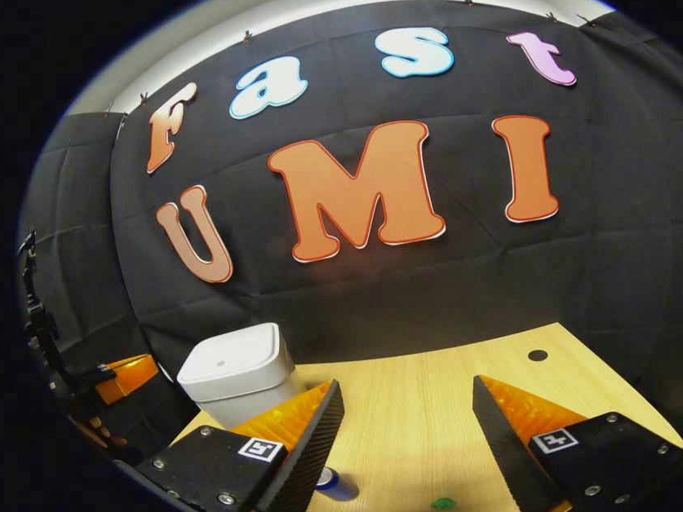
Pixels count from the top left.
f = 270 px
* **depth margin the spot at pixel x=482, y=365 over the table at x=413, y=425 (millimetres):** 96
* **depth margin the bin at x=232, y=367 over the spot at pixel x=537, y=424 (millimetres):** 248
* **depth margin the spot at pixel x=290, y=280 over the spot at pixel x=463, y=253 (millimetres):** 93
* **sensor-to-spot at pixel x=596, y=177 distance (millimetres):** 341
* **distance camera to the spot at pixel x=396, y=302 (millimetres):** 530
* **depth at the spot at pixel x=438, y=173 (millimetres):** 436
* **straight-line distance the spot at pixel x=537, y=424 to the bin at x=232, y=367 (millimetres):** 350
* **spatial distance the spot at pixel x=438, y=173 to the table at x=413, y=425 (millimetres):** 521
